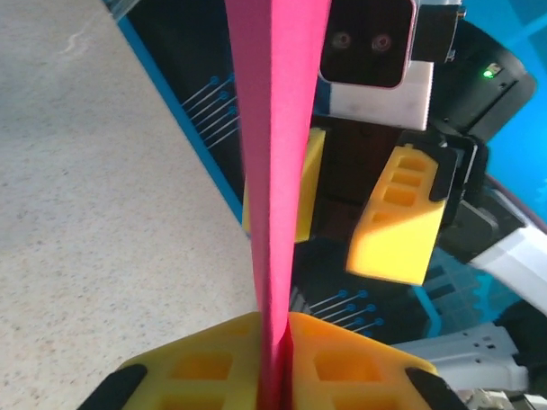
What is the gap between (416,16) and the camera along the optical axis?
14.7 centimetres

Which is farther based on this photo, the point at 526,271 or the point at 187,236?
the point at 187,236

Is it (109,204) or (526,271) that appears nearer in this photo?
(526,271)

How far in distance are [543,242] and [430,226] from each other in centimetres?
23.7

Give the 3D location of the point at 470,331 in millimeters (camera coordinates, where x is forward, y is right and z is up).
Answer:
(413, 232, -149)

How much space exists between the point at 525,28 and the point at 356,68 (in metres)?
0.57

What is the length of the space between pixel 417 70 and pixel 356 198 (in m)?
0.07

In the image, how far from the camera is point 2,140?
0.37 metres

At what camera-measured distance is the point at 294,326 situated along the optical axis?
0.256 ft

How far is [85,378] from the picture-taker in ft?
1.08

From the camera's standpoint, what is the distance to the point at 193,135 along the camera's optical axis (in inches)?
29.75

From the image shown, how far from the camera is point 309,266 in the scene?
0.79 metres

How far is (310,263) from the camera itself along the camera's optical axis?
0.78m

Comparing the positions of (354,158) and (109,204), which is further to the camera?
(109,204)

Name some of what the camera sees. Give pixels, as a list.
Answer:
- paper (275, 120)

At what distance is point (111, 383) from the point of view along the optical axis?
0.06 meters

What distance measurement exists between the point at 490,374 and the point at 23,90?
2.060 feet

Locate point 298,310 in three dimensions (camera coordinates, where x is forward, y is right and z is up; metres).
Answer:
(0.760, 0.053, -0.228)
